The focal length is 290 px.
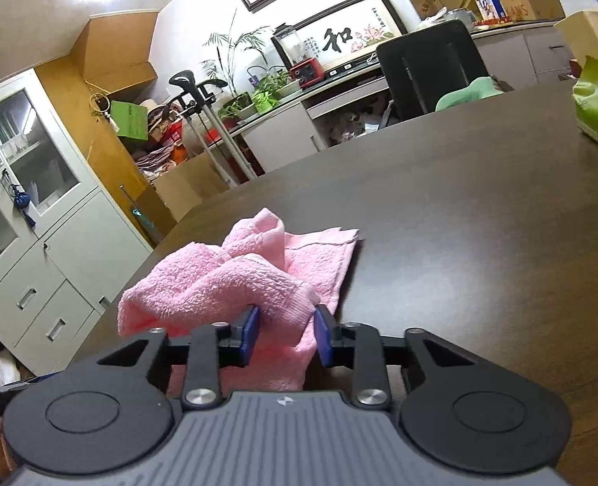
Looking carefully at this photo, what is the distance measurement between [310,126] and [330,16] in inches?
35.28

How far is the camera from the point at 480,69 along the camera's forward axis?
0.842 m

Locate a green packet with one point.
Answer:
(592, 103)

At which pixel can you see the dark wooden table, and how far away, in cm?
(471,232), 19.1 cm

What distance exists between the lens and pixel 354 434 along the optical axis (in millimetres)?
47

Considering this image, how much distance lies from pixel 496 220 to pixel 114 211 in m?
1.410

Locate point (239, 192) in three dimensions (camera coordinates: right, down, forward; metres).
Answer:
(-0.127, -0.110, 0.607)

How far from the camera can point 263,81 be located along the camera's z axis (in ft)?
4.908

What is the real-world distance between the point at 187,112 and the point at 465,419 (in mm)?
1586

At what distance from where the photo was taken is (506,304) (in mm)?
133

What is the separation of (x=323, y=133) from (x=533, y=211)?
147.5 cm

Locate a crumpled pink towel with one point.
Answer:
(235, 278)

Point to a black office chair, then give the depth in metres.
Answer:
[433, 68], 0.958 metres

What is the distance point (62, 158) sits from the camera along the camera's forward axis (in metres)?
0.940

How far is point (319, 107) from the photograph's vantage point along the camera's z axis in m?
1.399

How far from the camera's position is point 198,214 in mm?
631

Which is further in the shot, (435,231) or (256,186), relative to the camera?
(256,186)

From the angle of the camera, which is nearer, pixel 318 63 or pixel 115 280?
pixel 115 280

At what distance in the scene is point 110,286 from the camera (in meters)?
1.069

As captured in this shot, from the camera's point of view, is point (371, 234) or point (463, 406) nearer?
point (463, 406)

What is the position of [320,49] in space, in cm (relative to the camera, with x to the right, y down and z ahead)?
(15.9, -130.7, 163.4)
